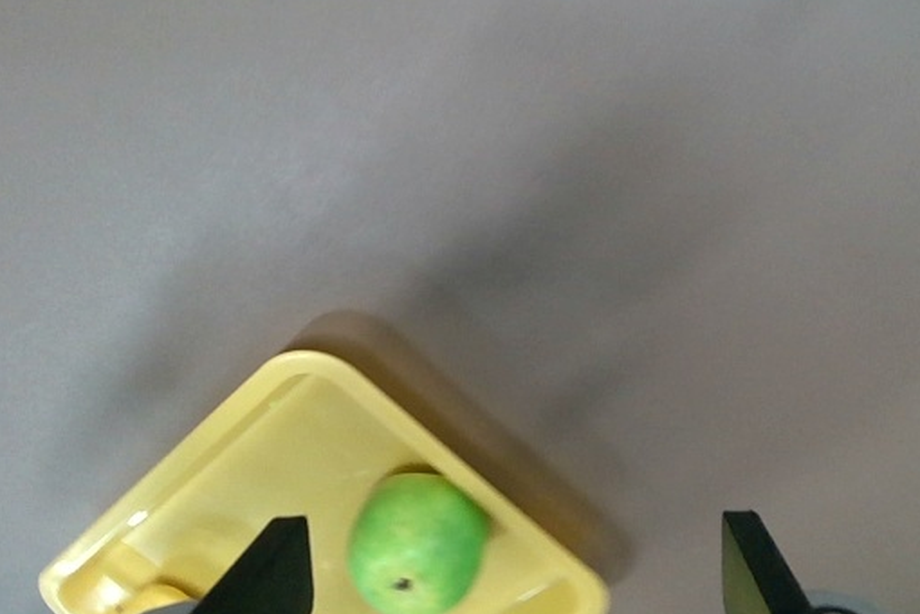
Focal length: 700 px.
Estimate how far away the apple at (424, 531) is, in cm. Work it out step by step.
Real size ≈ 7.9 cm
Opposite edges: (384, 612), (449, 483)
Size in pixels = sqrt((449 - 384)^2 + (612 - 483)^2) = 144 px
Depth = focal length * real size / size in pixels = 700 * 7.9 / 144 = 38.4 cm
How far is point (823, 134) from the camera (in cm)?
32.1
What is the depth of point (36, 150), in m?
0.36
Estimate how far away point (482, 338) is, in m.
0.39
